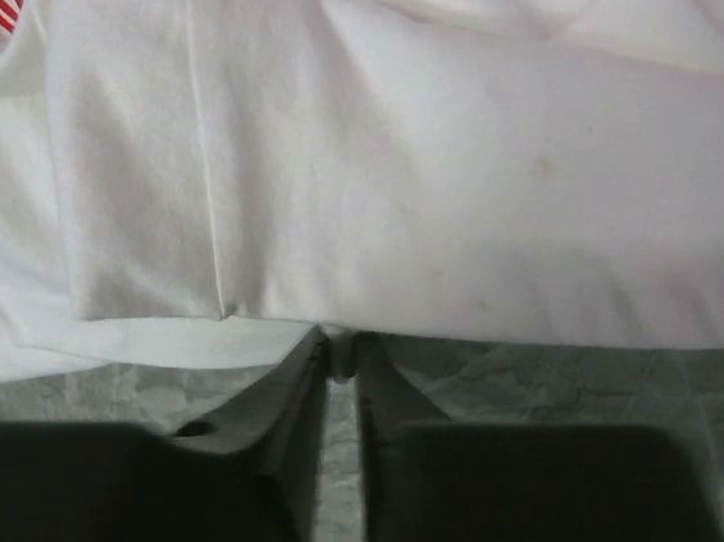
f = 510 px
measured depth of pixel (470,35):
10.6 centimeters
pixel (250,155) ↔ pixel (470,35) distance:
5.4 centimeters
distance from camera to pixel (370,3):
11.0 centimeters
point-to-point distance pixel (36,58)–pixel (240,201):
7.7 centimeters
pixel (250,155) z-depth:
11.5 centimeters
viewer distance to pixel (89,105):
11.3 centimeters
